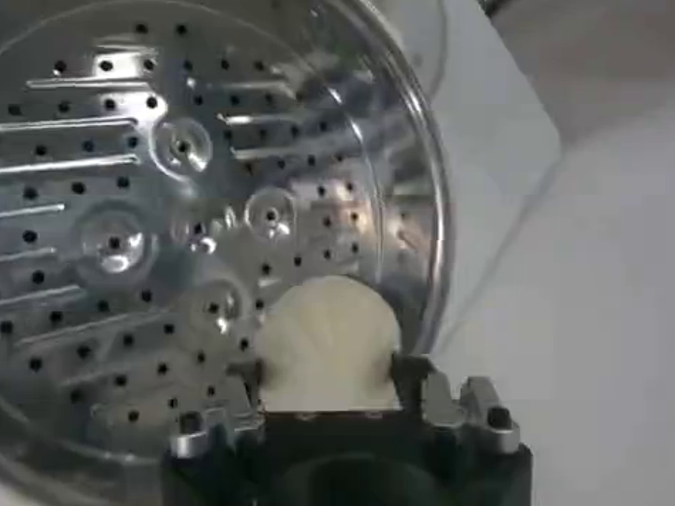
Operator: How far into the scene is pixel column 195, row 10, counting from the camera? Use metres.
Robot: 0.288 m or so.
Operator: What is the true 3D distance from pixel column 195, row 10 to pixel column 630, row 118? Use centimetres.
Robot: My estimate is 63.4 cm.
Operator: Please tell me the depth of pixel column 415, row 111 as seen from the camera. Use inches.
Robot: That's 11.5 in.
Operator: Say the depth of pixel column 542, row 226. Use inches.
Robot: Close to 24.8 in.
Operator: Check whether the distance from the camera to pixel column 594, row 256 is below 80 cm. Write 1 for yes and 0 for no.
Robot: 1
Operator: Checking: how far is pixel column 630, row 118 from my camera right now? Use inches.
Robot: Around 26.6 in.
